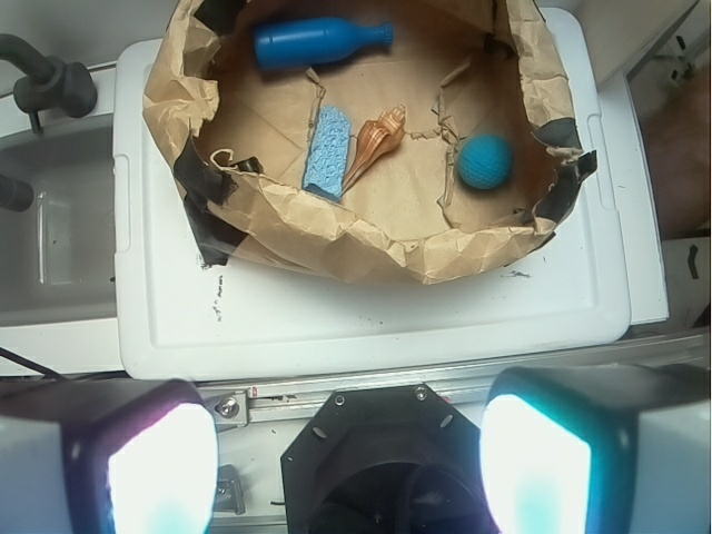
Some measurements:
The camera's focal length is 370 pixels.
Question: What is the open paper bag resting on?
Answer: It is resting on a white plastic lid-like surface.

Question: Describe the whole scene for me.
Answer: An open, crumpled brown paper bag with dark patches on its rim holds a few small items, mostly blue. It sits on a white plastic surface beside a grey sink with a dark faucet. Gripper parts with bright glowing areas show along the bottom edge.

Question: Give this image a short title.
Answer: Paper bag with small objects

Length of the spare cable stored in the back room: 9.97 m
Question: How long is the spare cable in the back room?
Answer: 9.97 m

Question: Compute the depth of the blue sponge at pixel 327,147 in camera coordinates.
Answer: about 270 mm

Question: For this image, determine the depth of pixel 610,245.
Answer: about 284 mm

